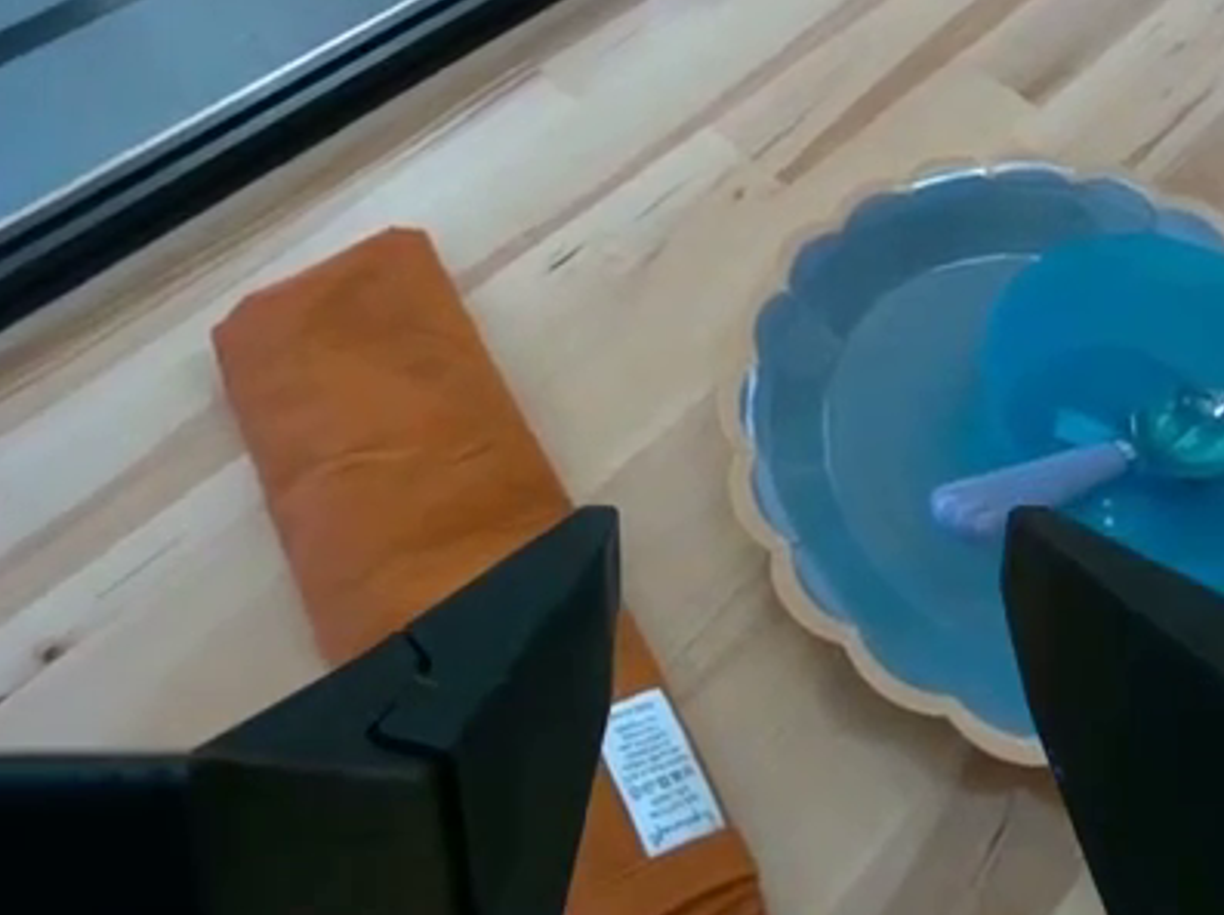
Give me a length estimate for the small white label seen at column 648, row 750. Measure in mm.
around 39 mm
Is the small white label seen at column 648, row 750's width under 8.8 mm?
no
